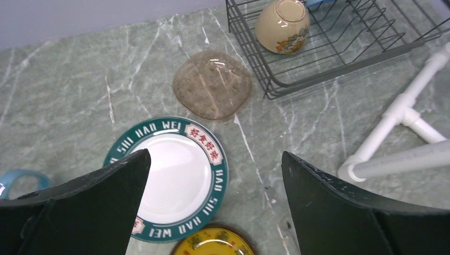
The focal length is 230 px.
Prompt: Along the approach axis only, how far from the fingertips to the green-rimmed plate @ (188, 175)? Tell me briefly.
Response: Around 0.103m to go.

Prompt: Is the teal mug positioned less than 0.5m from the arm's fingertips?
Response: yes

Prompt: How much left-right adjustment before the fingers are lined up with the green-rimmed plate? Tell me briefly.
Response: 0.056m left, approximately.

